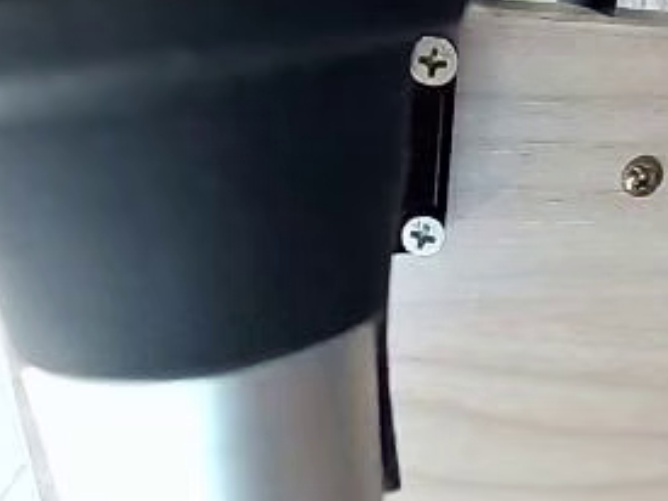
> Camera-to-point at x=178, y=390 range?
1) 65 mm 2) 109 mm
1
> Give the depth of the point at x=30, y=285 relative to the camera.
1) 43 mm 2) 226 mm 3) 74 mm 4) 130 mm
3
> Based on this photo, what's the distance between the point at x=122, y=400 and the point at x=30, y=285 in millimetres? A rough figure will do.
14 mm
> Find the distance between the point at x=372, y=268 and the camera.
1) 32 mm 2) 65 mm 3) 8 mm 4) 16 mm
2
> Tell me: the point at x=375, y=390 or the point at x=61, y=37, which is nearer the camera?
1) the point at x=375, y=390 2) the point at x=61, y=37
2
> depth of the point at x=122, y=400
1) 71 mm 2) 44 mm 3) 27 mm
1
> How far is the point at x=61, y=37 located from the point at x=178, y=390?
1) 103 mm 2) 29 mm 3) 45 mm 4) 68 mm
2
